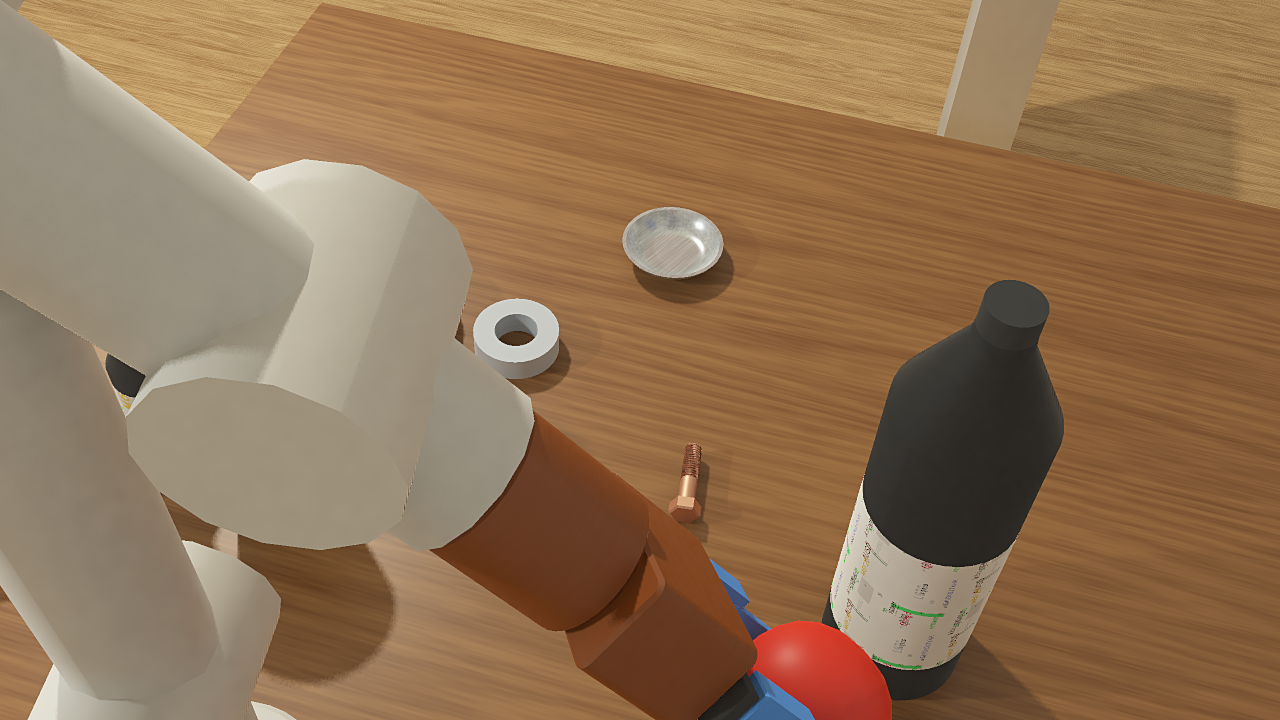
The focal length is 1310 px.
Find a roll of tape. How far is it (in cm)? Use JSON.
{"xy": [517, 320], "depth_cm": 98.2}
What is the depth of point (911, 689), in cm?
79.5
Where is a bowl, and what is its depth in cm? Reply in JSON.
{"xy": [672, 242], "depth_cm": 105.4}
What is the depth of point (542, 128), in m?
1.146
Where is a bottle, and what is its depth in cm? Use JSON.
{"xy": [947, 491], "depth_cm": 64.2}
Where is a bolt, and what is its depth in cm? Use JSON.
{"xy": [688, 487], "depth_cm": 88.5}
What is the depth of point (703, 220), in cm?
105.5
